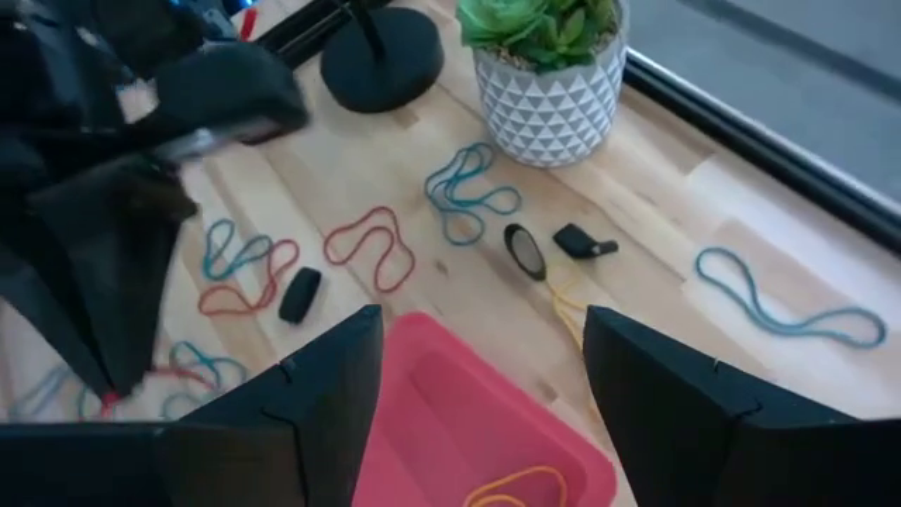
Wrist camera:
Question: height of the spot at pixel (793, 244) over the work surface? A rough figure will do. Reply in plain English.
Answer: Its height is 0 mm.

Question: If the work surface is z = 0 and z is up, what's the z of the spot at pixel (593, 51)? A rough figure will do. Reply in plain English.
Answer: It's 122 mm up.

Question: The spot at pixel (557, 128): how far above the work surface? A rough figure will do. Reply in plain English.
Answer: It's 62 mm up.

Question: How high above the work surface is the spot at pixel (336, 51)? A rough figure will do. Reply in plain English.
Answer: It's 25 mm up.

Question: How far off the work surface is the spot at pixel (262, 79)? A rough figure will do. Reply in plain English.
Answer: Its height is 298 mm.

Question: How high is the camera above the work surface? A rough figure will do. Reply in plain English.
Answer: The camera is at 389 mm.

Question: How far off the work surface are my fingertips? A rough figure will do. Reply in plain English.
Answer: The drop is 283 mm.

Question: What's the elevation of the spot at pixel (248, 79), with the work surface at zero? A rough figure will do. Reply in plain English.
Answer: Its height is 299 mm.

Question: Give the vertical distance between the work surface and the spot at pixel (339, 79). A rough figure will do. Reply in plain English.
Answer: Its height is 24 mm.

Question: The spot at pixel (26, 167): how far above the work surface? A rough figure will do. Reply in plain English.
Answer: Its height is 299 mm.

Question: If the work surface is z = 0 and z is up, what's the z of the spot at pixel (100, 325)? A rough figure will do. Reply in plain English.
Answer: It's 269 mm up.

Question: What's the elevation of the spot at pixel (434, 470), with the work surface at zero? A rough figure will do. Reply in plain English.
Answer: It's 0 mm up.

